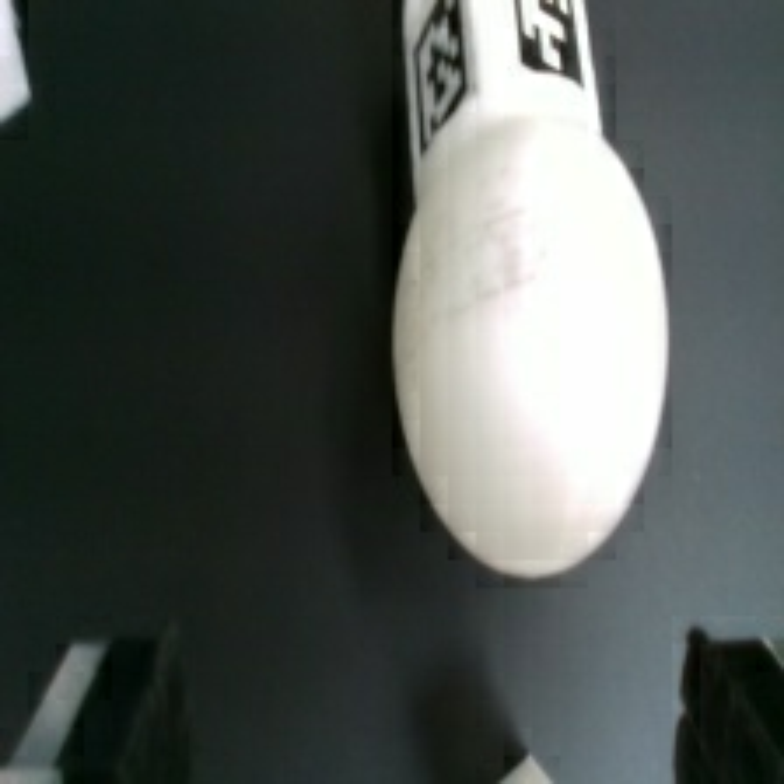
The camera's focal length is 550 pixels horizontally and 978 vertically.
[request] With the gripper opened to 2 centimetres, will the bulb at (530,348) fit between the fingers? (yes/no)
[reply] no
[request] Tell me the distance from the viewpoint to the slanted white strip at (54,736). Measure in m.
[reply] 0.066 metres
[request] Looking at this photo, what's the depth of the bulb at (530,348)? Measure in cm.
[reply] 10.1 centimetres
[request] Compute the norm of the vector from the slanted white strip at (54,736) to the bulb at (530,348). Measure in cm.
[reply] 7.9 centimetres
